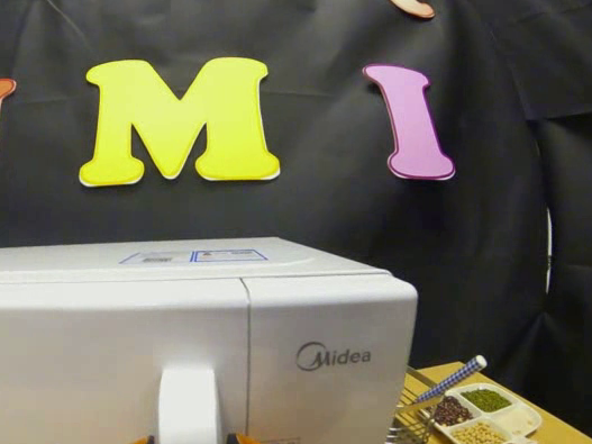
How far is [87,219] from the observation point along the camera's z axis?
507mm

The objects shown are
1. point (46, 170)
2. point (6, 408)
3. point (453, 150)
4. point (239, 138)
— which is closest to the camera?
point (6, 408)

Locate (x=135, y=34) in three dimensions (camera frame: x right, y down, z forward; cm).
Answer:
(-27.4, -43.8, 56.9)

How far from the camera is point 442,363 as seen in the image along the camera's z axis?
26.29 inches

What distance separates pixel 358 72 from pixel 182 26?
367mm

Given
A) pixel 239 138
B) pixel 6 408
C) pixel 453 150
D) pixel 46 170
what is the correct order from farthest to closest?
1. pixel 453 150
2. pixel 239 138
3. pixel 46 170
4. pixel 6 408

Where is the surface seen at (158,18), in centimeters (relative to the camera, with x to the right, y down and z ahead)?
(-23.3, -48.7, 58.7)

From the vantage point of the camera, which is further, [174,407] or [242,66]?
[242,66]

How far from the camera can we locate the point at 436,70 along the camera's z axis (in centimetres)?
73.2

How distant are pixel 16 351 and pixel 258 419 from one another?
0.330 ft

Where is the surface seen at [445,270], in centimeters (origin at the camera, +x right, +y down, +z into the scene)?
(31.1, 9.7, 68.8)

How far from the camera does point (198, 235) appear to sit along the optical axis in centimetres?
56.8

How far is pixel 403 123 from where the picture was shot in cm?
69.2

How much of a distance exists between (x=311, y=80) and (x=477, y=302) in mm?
618

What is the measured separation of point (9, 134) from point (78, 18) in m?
0.322

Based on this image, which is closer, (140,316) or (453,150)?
(140,316)

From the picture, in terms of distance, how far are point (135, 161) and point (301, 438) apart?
55.0cm

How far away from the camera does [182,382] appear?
0.106 metres

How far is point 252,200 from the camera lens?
605mm

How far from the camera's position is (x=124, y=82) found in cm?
55.6

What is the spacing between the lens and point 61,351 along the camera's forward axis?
3.92 inches

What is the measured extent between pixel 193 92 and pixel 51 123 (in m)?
0.261

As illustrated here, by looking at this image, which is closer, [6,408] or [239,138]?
[6,408]
